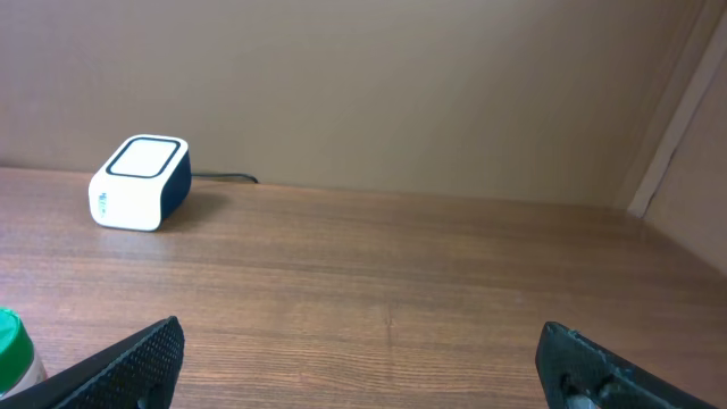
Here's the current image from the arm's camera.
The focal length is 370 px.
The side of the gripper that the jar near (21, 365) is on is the left.
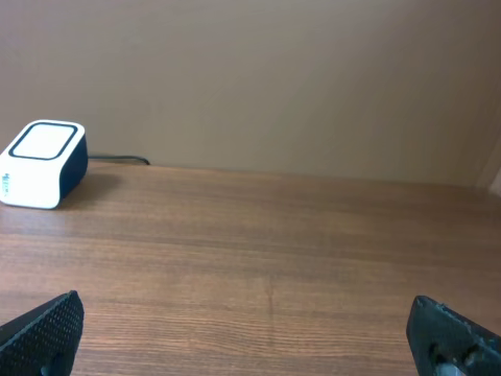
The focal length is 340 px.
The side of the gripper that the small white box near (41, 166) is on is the left.
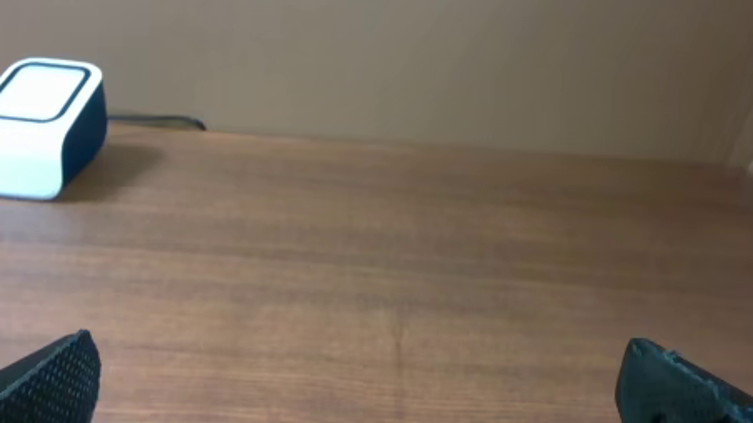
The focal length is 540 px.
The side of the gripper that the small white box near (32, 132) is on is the left.
